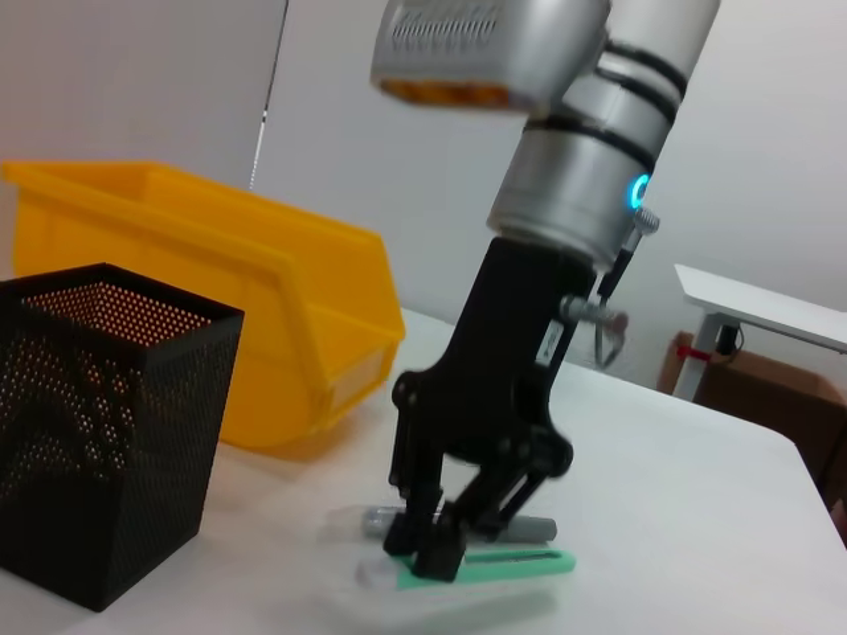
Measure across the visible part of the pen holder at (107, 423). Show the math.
True size ~ 13.3 cm
Edges: (59, 594), (129, 271)
Size in the image = sqrt((129 - 59)**2 + (594 - 271)**2) = 330 px
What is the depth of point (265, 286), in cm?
41.8
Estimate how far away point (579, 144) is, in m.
0.314
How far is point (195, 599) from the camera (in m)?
0.326
